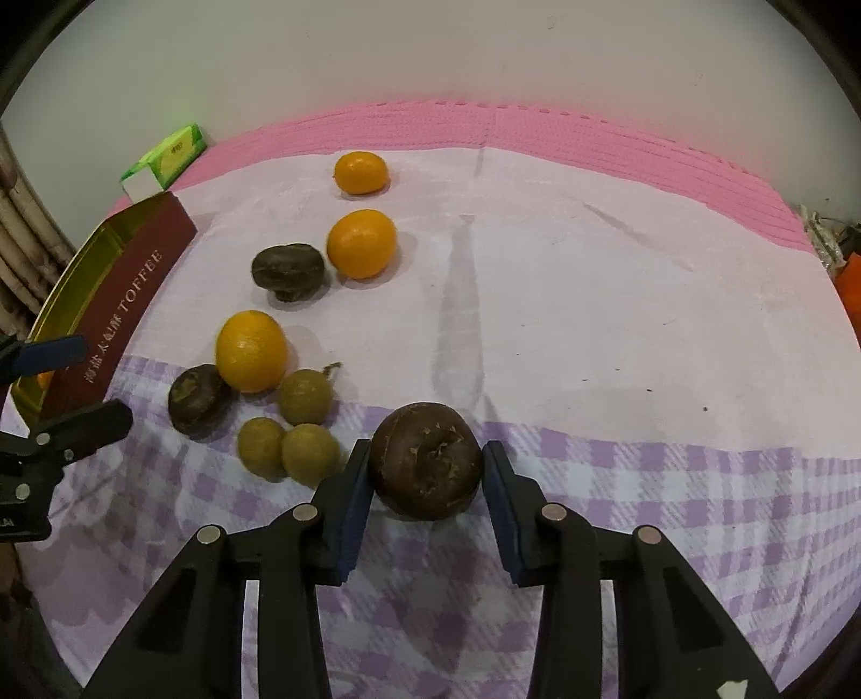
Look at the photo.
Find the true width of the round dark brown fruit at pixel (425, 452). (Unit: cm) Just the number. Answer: 3.7
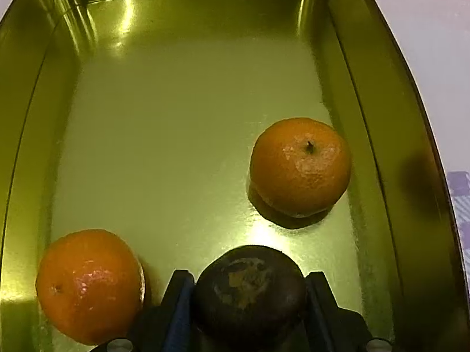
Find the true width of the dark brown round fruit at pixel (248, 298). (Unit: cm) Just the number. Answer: 3.3
